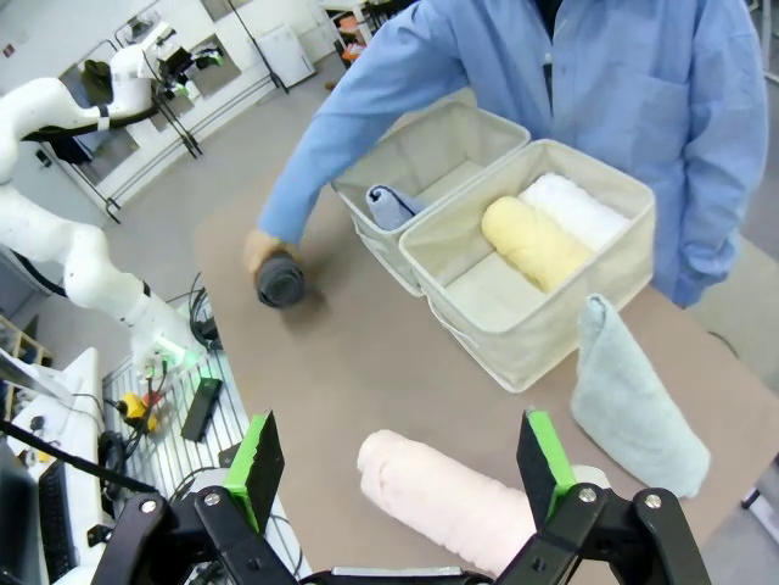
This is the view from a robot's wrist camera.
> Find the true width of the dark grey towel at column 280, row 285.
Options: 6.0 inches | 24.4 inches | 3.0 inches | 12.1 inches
3.0 inches
